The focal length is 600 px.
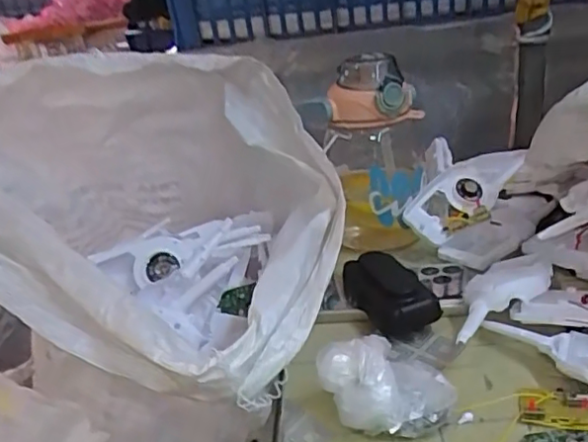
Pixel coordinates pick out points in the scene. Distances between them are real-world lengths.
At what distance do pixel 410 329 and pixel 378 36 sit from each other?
0.78 metres

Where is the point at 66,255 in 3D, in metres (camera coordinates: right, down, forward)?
(-0.151, 0.024, 0.415)

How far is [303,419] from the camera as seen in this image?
1.260 ft

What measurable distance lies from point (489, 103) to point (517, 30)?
15.61 inches

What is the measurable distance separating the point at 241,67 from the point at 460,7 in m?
0.67

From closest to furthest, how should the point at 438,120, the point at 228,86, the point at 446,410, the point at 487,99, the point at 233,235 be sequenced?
1. the point at 446,410
2. the point at 233,235
3. the point at 228,86
4. the point at 438,120
5. the point at 487,99

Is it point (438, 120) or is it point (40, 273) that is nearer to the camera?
point (40, 273)

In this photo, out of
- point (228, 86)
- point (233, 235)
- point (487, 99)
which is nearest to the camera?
point (233, 235)

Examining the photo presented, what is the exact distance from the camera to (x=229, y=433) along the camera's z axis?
412 mm

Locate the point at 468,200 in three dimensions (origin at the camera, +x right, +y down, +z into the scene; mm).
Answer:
(178, -21, 600)

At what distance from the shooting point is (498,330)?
0.43 m

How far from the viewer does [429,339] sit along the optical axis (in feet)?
1.49

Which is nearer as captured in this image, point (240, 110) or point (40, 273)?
point (40, 273)

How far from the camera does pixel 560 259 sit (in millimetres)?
504

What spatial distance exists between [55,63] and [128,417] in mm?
287

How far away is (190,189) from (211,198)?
2.5 centimetres

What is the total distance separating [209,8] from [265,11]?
10.7cm

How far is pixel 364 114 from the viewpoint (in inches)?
22.50

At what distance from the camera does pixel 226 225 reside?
504 mm

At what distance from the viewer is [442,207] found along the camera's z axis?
0.63 meters

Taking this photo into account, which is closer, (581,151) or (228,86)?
(581,151)

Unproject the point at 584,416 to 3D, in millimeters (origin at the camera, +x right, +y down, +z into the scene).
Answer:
(176, 118, 340)

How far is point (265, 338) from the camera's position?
361mm
